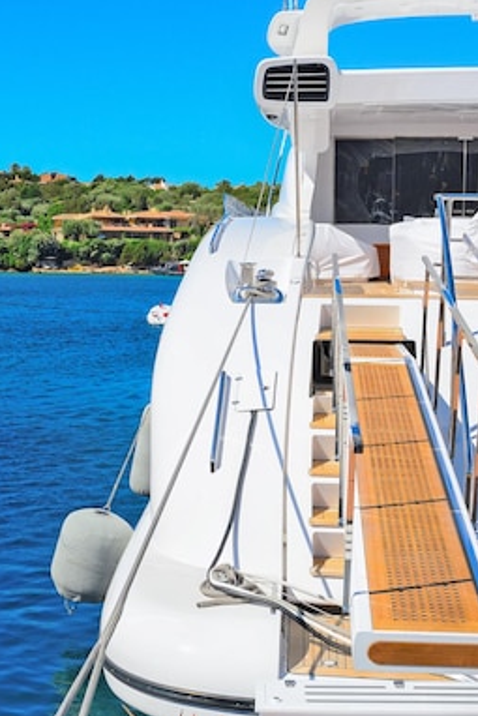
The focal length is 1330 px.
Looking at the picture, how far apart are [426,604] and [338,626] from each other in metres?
1.14

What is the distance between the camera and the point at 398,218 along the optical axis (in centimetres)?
1159

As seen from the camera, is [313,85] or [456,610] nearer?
[456,610]

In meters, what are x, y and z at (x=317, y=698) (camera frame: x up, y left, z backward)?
(-1.26, -0.29, -4.86)

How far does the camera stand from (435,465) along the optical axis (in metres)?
6.54

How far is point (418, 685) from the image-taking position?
4982 millimetres

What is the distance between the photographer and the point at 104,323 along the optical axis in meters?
60.0

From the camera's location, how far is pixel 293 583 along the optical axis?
672cm

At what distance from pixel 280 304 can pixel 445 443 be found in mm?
1524

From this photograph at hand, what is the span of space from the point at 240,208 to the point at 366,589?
6.88 meters

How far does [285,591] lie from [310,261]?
2988 millimetres

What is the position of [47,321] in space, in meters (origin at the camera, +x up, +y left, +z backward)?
(1.66, 8.72, -60.89)

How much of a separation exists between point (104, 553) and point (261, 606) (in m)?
2.74

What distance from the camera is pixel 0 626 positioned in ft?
34.6

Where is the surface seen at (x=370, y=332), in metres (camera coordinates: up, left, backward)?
(0.16, -0.82, -8.32)

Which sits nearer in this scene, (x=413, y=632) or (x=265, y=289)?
(x=413, y=632)

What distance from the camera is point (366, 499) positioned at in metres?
6.15

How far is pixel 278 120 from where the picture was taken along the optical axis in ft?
38.9

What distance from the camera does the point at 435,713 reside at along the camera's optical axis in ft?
15.5

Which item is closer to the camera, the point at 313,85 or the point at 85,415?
the point at 313,85

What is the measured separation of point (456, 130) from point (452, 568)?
22.0 feet

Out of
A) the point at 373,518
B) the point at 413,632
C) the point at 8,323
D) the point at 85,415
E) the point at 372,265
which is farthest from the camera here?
the point at 8,323

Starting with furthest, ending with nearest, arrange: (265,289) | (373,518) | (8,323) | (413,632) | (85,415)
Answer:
1. (8,323)
2. (85,415)
3. (265,289)
4. (373,518)
5. (413,632)
